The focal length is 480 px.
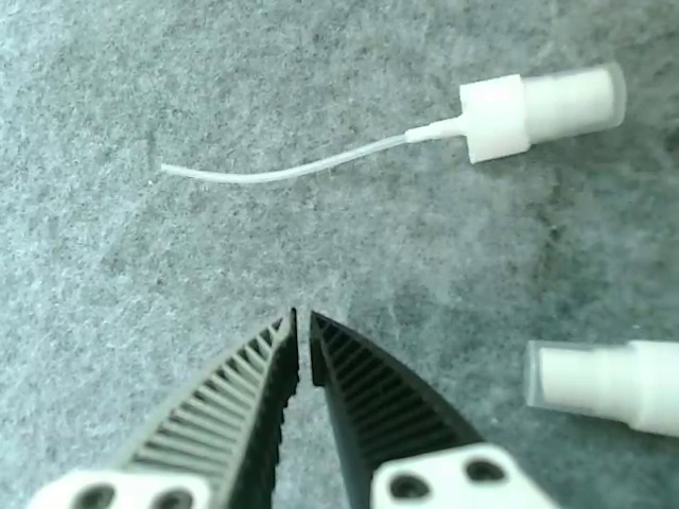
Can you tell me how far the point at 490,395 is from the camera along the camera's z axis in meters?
0.14

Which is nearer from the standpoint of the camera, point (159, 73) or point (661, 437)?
point (661, 437)

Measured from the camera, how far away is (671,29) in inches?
5.60

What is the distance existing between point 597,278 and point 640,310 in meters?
0.01

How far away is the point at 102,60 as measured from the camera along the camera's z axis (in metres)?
0.20

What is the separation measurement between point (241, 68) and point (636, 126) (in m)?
0.13

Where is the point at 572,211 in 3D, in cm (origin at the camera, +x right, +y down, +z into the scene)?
(6.9, -1.4, 14.2)

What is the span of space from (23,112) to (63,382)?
115 millimetres

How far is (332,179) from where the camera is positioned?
16.2 centimetres

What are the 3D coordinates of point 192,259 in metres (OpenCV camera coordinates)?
(-0.053, 0.000, 0.172)

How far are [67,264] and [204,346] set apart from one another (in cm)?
6.8

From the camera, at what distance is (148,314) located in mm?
174

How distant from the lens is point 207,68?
18.3cm

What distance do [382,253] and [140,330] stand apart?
92 mm

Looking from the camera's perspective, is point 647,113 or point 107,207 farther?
point 107,207

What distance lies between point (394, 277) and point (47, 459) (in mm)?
145

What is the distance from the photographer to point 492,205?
0.15m

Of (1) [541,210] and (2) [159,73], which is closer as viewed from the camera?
(1) [541,210]

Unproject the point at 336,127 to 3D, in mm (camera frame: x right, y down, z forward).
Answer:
(-1, -45, 165)

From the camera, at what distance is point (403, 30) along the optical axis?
164mm

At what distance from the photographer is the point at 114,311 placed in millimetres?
178
